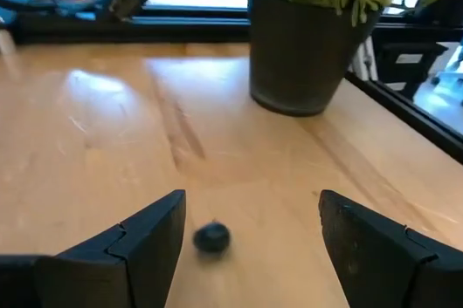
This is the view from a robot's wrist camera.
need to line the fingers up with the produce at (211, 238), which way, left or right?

left

